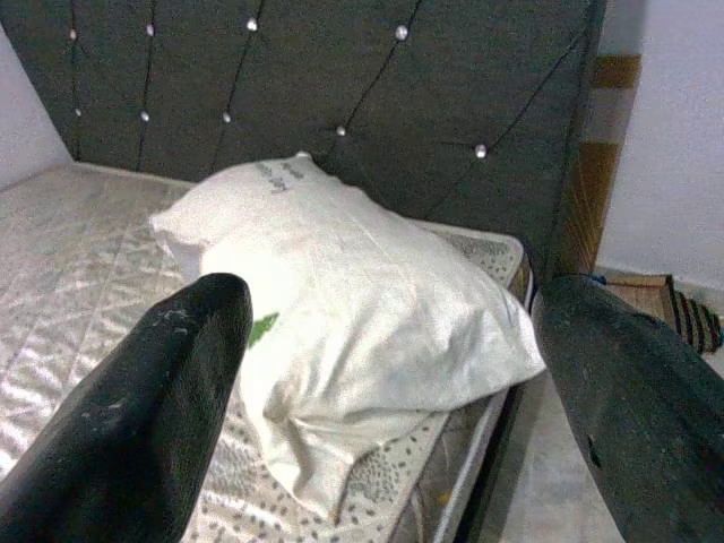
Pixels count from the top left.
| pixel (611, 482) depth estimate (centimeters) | 7.5 |
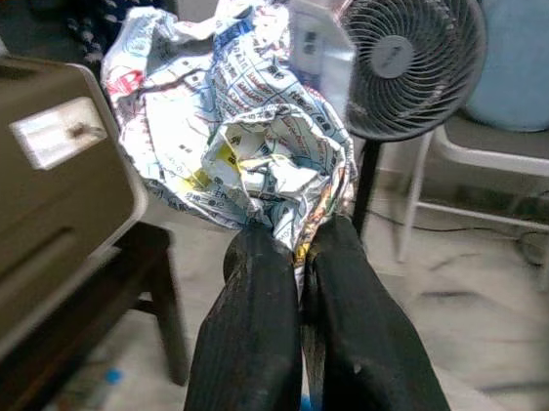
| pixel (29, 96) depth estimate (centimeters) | 38.3 |
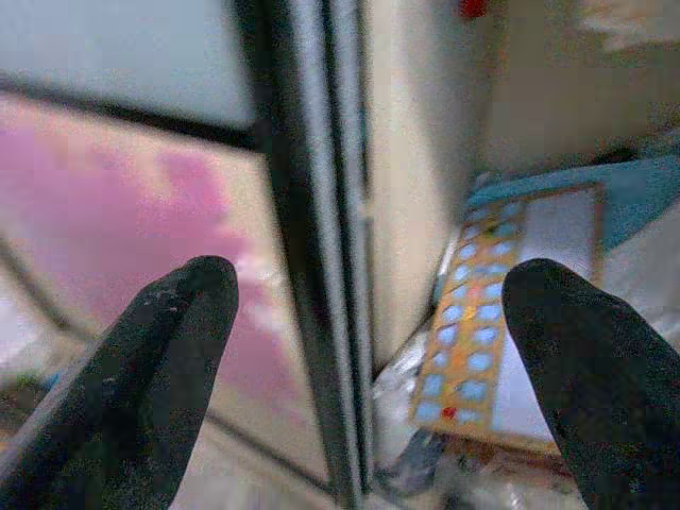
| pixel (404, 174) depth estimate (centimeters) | 45.2 |
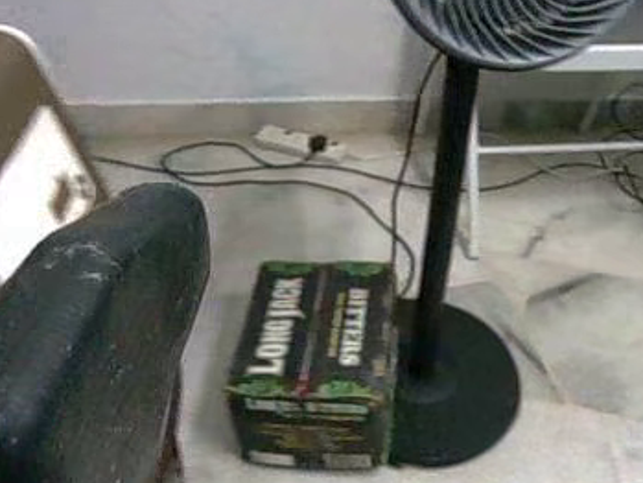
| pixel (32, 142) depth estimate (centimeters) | 32.2 |
